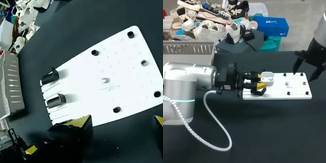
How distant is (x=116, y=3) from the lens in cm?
22.5

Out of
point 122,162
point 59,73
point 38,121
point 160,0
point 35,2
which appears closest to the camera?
point 160,0

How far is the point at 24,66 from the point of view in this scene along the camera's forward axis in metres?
0.431

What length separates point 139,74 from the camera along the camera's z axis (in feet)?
0.627

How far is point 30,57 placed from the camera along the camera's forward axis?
0.405m

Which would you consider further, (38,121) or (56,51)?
(38,121)

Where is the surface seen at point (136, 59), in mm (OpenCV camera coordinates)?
(98, -41, 194)

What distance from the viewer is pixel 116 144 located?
22.6 cm

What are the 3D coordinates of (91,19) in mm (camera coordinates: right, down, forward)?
(16, -150, 260)

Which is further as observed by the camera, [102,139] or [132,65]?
[102,139]

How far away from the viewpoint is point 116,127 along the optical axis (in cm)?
22.5

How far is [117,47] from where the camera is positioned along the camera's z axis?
0.702ft

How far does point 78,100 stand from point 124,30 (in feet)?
0.590

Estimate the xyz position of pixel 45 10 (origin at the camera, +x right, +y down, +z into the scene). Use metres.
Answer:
(-0.256, -0.403, 0.606)

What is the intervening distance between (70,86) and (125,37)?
0.533ft

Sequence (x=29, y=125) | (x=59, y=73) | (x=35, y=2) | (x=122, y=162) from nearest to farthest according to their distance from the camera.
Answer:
(x=122, y=162)
(x=59, y=73)
(x=29, y=125)
(x=35, y=2)

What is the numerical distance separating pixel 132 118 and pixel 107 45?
0.508 feet

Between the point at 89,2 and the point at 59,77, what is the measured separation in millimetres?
212

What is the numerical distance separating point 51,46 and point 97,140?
27.8 centimetres

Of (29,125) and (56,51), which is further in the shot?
(29,125)

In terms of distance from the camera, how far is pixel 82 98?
260mm

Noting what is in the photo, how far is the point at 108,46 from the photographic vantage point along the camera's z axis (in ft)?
0.739

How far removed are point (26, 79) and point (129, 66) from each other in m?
0.368
